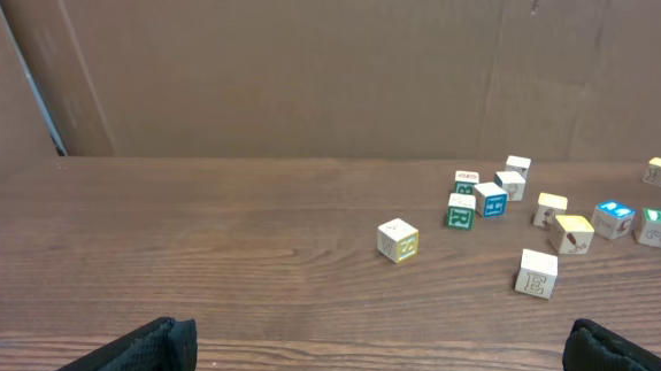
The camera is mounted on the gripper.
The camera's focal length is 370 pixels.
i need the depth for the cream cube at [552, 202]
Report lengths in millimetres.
It's 432 millimetres away.
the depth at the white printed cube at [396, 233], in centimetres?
Its depth is about 38.0 centimetres.
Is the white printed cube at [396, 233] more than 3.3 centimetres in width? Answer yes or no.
yes
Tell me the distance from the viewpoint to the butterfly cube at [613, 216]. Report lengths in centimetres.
Its depth is about 40.8 centimetres.
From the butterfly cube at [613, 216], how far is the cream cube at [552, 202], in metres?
My estimate is 0.063 metres.
